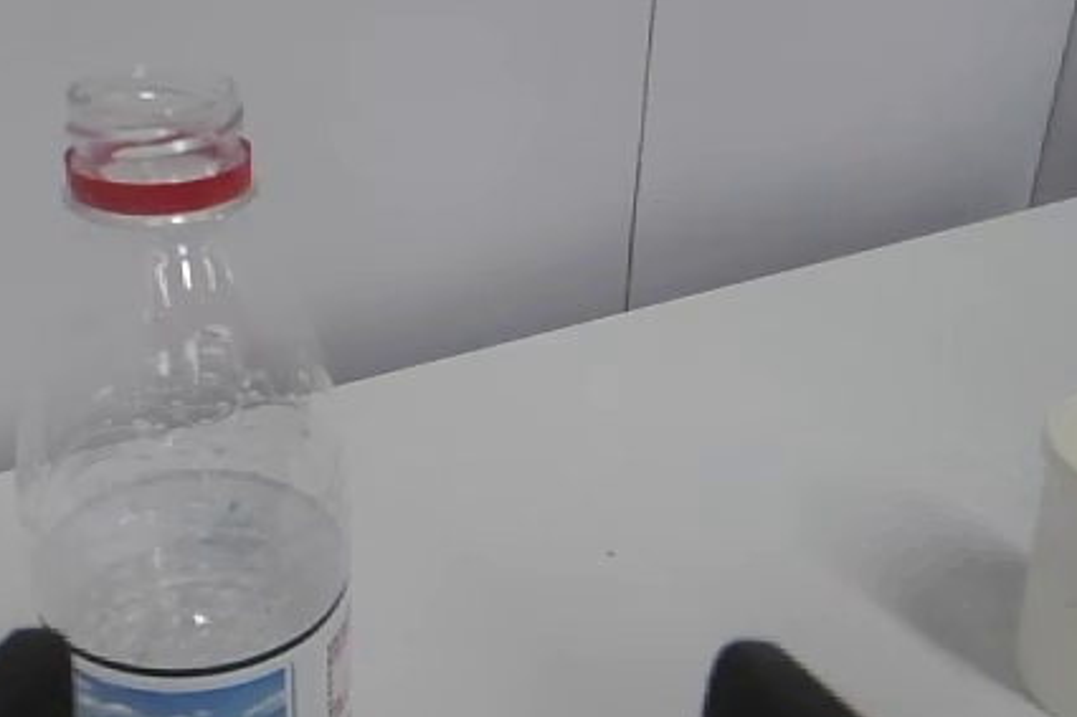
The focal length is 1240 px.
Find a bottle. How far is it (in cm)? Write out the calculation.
Pixel: (181, 457)
Edges: (31, 554), (342, 533)
Span in the image = sqrt((342 - 31)^2 + (554 - 533)^2) = 312 px
Physical span: about 5.8 cm
Distance = focal length * physical span / span in the image = 1240 * 5.8 / 312 = 23.1 cm
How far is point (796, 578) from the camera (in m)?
0.455
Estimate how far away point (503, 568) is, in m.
0.461
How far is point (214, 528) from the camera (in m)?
0.225
